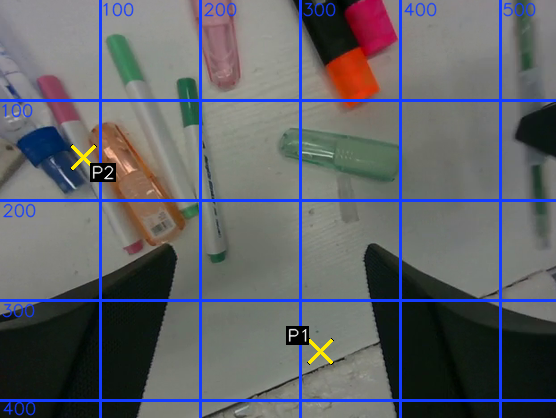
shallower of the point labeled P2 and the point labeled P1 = The point labeled P2
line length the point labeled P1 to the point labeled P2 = 211 mm
